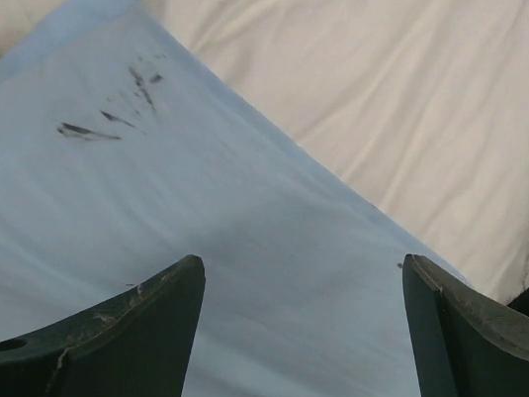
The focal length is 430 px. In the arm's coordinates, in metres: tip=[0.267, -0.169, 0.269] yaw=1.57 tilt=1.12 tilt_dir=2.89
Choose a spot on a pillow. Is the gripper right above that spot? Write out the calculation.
Pillow: at (413, 66)
Spot straight below the gripper: (238, 273)
Offset right in the picture ≈ 0.084 m
Offset up in the picture ≈ 0.114 m
Picture right, in the arm's axes = (cos(yaw), sin(yaw)) = (cos(1.57), sin(1.57)) = (0.001, 1.000)
Picture up, in the arm's axes = (-sin(yaw), cos(yaw)) = (-1.000, 0.001)
Move = offset right × picture right + offset up × picture up = 0.084 × (0.001, 1.000) + 0.114 × (-1.000, 0.001) = (-0.114, 0.084) m
New position = tip + move = (0.267, -0.169) + (-0.114, 0.084) = (0.153, -0.085) m
Length of the move = √((-0.114)² + 0.084²) = 0.142 m
Lined up (within 0.02 m)? 0.142 ≥ 0.02, so no
